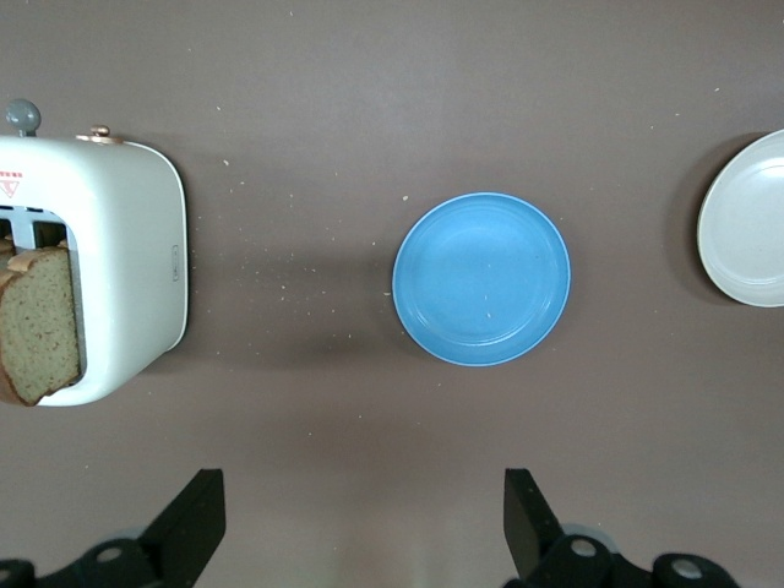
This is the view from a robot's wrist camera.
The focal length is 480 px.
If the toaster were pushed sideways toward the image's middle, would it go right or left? right
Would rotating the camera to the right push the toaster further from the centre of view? yes
